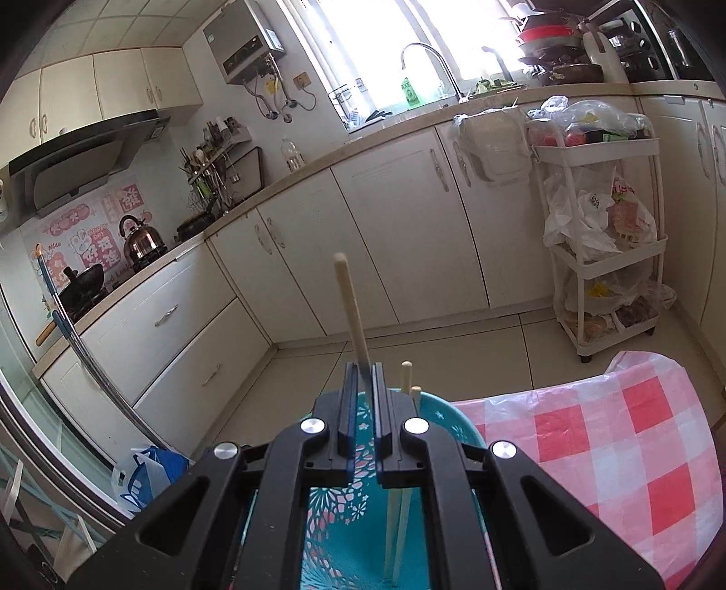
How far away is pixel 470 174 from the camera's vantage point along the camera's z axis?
0.737m

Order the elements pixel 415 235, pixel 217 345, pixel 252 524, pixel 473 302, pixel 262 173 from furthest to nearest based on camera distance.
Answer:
pixel 262 173
pixel 217 345
pixel 473 302
pixel 415 235
pixel 252 524

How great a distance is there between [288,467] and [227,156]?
1.793 meters

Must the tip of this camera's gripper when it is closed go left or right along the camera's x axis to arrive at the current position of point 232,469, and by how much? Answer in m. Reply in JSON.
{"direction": "left", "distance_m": 0.037}

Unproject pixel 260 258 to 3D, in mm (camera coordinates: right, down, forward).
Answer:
(-462, -201, 1169)

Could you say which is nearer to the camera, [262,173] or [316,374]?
[316,374]

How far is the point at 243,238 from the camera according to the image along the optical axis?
113.3 cm

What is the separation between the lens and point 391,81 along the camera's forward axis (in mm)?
1079

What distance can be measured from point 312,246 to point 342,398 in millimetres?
1018

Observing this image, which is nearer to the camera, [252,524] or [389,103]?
[252,524]

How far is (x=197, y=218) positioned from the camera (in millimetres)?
1335

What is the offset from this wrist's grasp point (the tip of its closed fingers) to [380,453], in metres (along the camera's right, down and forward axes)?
(0.003, 0.008, -0.055)

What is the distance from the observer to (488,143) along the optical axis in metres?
0.565

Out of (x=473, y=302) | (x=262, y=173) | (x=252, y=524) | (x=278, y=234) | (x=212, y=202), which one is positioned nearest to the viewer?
(x=252, y=524)

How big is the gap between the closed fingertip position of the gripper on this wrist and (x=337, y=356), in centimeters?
116.2

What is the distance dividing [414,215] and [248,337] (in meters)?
1.015

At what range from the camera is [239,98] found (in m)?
1.214

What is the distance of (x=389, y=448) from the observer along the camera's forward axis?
75mm

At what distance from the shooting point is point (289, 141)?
50.70 inches

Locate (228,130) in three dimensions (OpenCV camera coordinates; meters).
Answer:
(-0.803, -1.028, 1.270)

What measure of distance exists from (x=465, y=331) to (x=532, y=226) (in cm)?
48.7

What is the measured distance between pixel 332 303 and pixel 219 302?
570mm

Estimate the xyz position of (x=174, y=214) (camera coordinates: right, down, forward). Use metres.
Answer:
(-1.287, -0.605, 1.492)

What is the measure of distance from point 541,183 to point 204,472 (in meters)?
0.848

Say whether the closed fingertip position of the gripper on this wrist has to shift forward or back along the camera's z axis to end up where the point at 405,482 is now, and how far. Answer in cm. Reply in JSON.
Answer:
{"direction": "back", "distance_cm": 6.1}

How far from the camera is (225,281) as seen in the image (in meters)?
1.284
